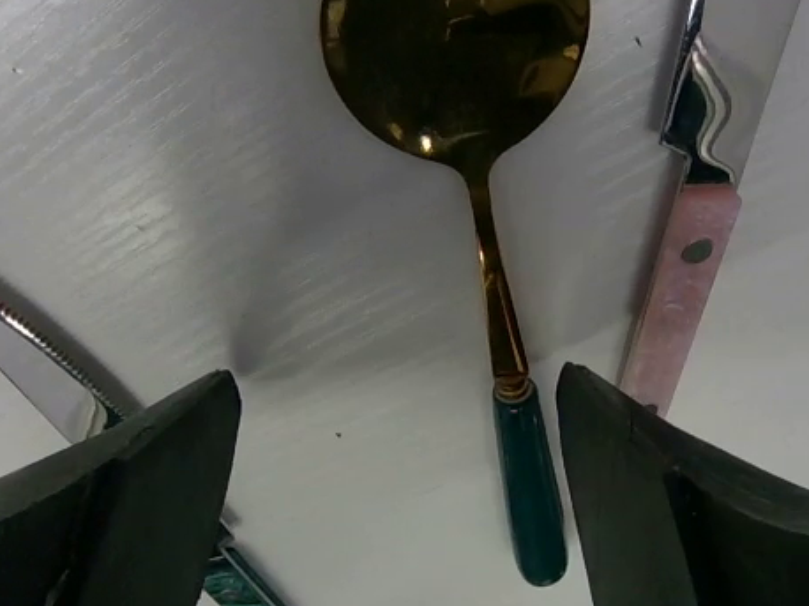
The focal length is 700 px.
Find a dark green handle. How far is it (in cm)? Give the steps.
Position in the image: (521, 437)
Opposite edges: (505, 491), (554, 483)
Apparent span = √((554 - 505)² + (491 - 483)²) = 50 px
Actual span ≈ 1.3 cm
Distance = focal length × actual span / apparent span = 700 × 1.3 / 50 = 18.2 cm
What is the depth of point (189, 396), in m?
0.12
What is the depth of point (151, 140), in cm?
11.7
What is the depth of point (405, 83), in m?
0.11
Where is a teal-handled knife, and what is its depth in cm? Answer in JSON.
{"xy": [75, 405], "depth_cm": 15.4}
